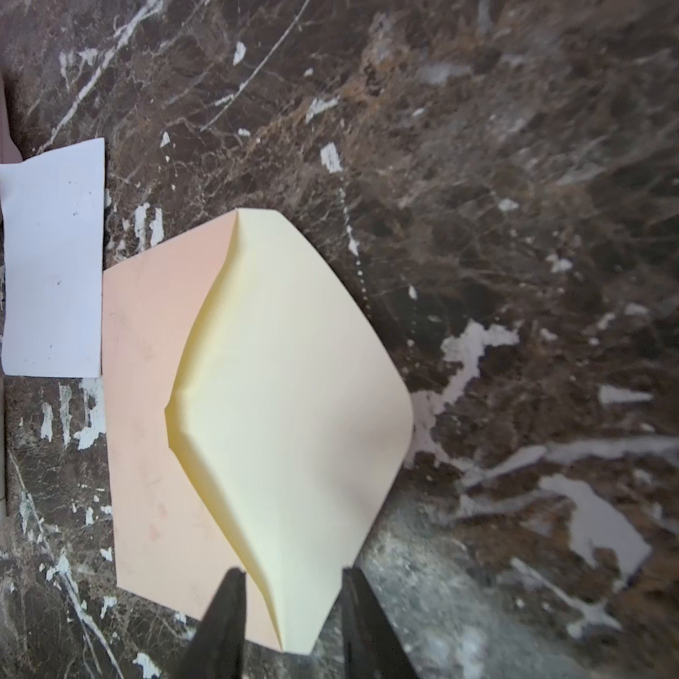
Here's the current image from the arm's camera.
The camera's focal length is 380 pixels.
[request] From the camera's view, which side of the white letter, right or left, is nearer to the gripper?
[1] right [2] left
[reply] 1
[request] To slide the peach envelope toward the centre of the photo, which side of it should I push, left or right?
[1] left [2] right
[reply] 1
